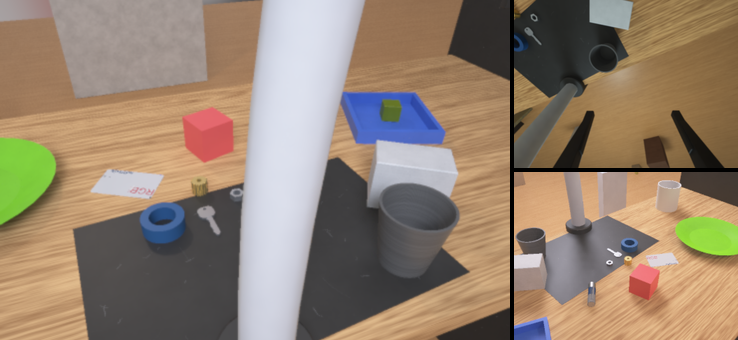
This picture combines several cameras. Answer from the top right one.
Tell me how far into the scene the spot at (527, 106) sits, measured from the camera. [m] Approximately 0.482 meters
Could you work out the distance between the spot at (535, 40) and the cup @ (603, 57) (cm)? Approximately 21.5 centimeters
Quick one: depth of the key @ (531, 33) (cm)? Approximately 31.9 centimeters
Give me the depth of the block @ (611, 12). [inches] Approximately 9.2 inches
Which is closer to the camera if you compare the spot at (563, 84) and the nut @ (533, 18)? The nut @ (533, 18)
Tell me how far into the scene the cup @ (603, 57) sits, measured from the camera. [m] Approximately 0.356 meters
